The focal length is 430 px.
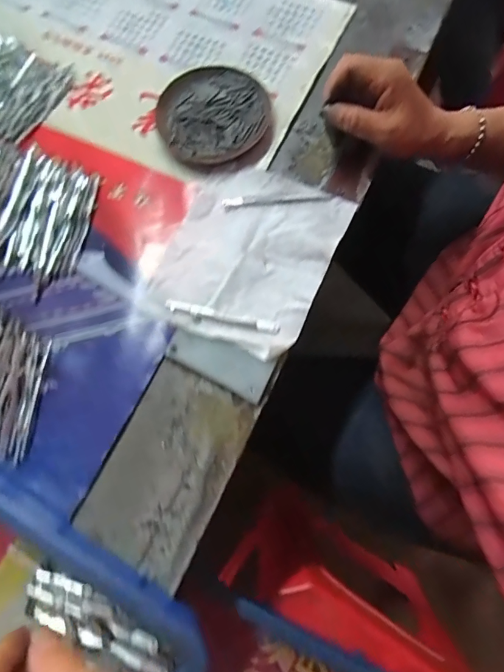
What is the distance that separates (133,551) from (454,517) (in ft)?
1.024

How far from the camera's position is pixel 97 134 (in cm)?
45.8

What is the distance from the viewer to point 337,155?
411 millimetres

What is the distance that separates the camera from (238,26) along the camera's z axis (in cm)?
47.8

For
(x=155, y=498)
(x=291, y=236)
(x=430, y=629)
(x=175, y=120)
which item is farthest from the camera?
(x=430, y=629)

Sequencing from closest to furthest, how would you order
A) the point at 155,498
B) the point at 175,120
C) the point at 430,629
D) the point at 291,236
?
the point at 155,498, the point at 291,236, the point at 175,120, the point at 430,629

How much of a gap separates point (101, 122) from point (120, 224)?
4.95 inches

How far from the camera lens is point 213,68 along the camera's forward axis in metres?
0.460

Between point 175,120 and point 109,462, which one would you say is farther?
point 175,120

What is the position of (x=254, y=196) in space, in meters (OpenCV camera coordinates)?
(0.003, -0.134, 0.407)

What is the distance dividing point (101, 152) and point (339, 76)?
24.9cm

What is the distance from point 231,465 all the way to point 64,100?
424 mm

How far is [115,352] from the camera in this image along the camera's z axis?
0.391m

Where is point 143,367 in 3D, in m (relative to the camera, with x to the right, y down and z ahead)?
(-0.098, 0.029, 0.383)

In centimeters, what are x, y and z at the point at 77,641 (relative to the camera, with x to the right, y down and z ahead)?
(-12.8, 22.4, 31.2)

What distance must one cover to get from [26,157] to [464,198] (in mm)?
507

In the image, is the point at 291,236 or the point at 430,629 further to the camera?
the point at 430,629

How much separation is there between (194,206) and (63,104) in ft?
0.645

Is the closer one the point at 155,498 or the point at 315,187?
the point at 155,498

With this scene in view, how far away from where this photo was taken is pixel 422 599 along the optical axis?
789mm

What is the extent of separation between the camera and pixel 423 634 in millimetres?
739

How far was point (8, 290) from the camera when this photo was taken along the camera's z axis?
41.2cm

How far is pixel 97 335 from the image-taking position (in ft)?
1.293
